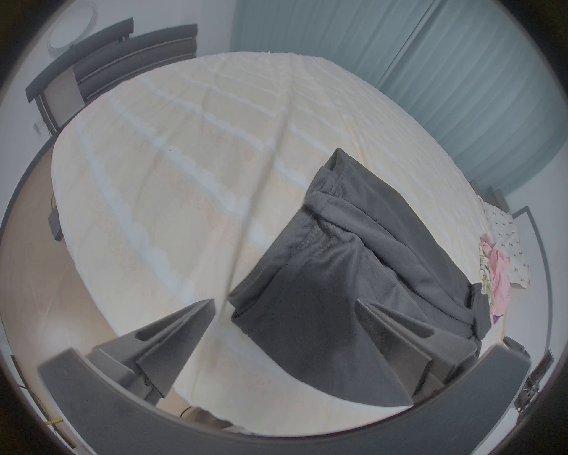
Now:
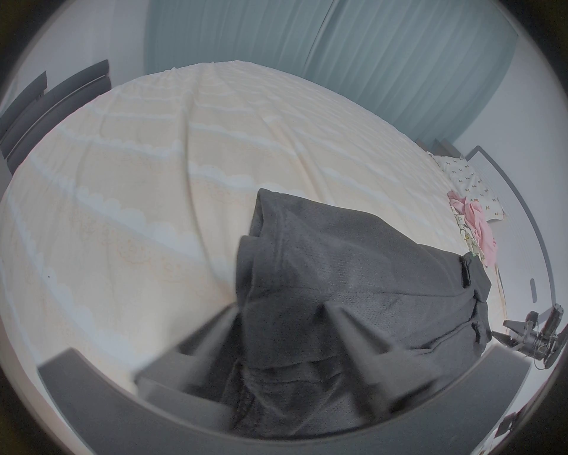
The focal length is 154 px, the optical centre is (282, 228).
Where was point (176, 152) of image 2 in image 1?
[284, 117]
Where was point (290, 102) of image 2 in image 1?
[362, 109]
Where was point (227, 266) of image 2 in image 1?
[309, 181]
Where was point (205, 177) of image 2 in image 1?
[302, 137]
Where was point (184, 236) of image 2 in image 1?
[288, 159]
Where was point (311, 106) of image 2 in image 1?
[379, 117]
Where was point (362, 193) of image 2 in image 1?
[398, 186]
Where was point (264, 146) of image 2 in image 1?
[339, 133]
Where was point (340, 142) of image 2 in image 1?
[393, 150]
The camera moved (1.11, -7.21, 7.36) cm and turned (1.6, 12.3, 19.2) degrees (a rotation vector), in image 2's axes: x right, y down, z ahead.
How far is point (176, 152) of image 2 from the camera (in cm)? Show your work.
Same point in image 1: (284, 117)
Lens distortion: too large to triangulate
Depth ≈ 12.3 cm
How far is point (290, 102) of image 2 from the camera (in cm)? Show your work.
Same point in image 1: (362, 109)
Lens distortion: too large to triangulate
Depth ≈ 30.3 cm
